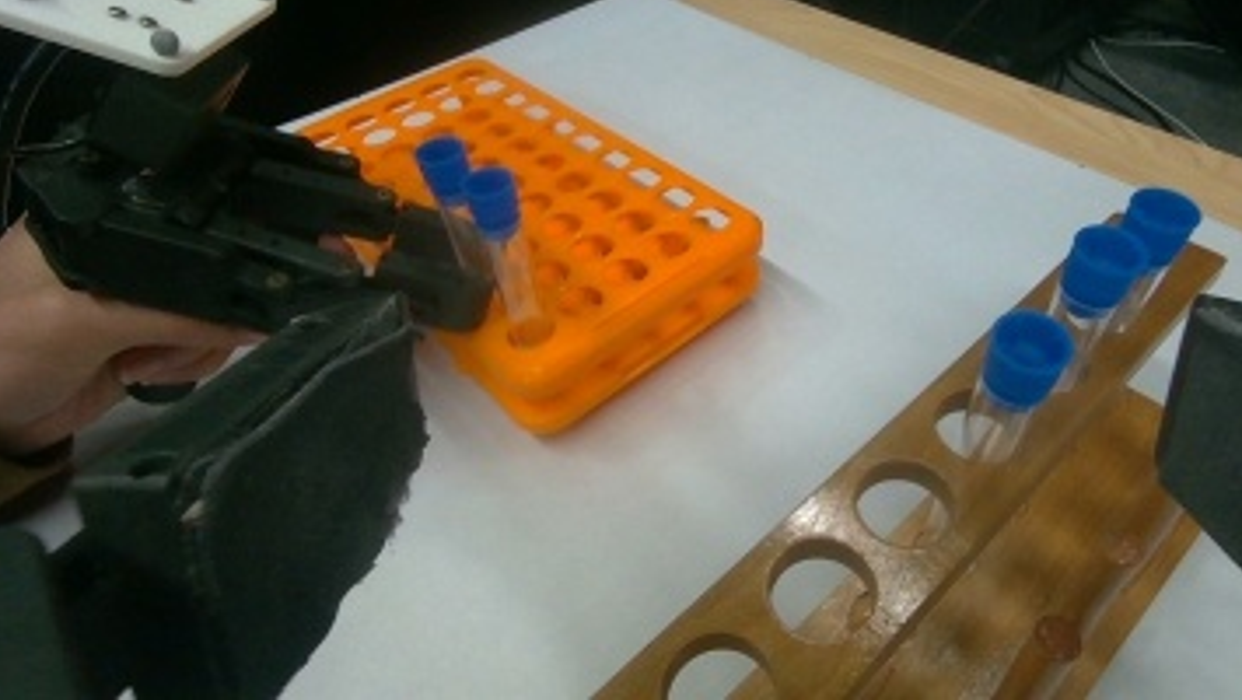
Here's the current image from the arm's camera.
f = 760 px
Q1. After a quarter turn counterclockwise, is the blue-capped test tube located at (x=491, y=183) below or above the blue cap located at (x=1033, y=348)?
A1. below

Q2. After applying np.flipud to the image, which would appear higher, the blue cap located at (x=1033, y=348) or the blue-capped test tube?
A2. the blue cap

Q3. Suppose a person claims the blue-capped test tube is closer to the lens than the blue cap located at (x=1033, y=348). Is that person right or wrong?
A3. wrong

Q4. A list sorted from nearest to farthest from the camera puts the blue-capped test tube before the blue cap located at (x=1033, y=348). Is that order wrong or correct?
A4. wrong

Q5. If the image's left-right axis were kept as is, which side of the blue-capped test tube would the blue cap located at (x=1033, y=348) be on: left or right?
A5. right

